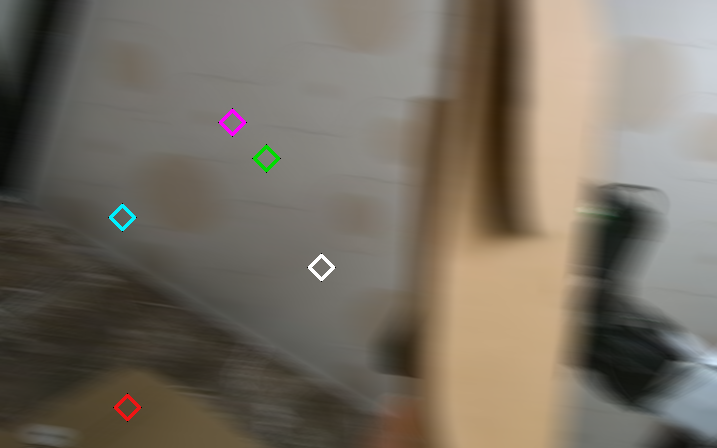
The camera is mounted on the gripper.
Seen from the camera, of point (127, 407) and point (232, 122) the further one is point (232, 122).
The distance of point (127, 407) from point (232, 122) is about 35.7 centimeters.
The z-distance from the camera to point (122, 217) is 84.5 centimeters.
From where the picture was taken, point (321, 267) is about 78.3 centimeters away.
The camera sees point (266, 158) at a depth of 76.4 centimeters.
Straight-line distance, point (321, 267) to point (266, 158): 15.9 centimeters.
